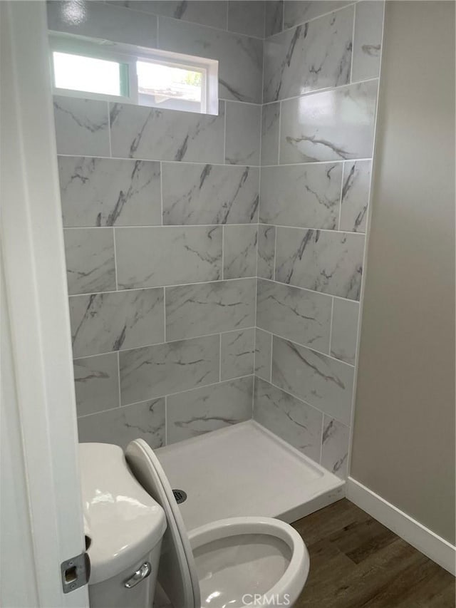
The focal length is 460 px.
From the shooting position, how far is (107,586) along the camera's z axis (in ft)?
3.21

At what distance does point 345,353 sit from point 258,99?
1.37 metres

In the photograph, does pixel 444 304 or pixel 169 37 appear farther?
pixel 169 37

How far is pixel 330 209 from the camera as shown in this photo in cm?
208

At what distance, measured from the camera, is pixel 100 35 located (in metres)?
1.91

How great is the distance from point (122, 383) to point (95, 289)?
1.64 feet

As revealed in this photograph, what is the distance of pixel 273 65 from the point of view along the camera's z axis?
2291mm

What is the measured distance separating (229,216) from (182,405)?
1.06m

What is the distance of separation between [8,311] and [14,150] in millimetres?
170

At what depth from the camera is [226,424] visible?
2.69m

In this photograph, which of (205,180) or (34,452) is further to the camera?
(205,180)

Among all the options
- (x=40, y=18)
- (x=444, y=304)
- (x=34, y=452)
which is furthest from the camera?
(x=444, y=304)

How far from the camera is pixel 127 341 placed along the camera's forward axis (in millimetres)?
2254

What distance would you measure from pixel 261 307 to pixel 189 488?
40.3 inches

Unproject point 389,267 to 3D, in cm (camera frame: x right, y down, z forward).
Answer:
(65, -15, 185)

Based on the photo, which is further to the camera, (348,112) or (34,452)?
(348,112)

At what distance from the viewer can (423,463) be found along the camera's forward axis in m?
1.83

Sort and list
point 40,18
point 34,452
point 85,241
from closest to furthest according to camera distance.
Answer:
point 40,18
point 34,452
point 85,241

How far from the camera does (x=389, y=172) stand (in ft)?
5.91

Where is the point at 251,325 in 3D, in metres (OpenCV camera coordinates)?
(0.13, 0.12, 2.64)

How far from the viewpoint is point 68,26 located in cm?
185

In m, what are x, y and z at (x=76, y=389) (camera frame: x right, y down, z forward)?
(-0.71, 0.40, 2.14)

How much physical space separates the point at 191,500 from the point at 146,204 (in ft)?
4.60
